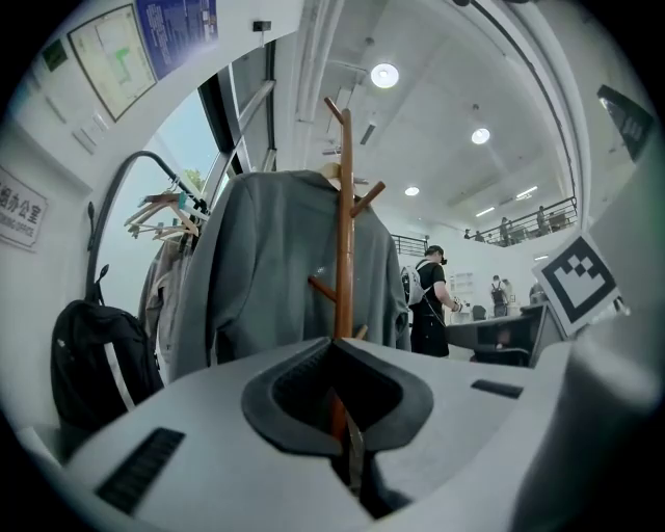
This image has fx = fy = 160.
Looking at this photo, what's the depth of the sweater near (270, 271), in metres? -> 0.228 m
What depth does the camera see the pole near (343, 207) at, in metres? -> 0.319 m
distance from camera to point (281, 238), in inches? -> 9.8 in
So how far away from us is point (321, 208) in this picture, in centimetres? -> 31.7 cm
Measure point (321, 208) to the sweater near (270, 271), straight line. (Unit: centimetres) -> 17.2 cm
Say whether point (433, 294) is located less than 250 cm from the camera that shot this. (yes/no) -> Yes
